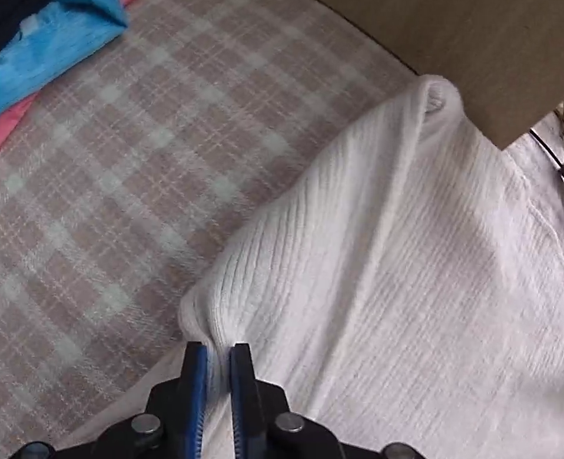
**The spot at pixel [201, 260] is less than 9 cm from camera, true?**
No

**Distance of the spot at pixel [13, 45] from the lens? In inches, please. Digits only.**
6.0

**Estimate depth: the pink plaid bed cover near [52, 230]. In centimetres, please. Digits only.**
16.3

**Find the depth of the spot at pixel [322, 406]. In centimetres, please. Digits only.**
16.4

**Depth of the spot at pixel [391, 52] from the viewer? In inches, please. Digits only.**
8.7

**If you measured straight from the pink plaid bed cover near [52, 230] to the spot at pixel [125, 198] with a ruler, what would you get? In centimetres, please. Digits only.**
4.4

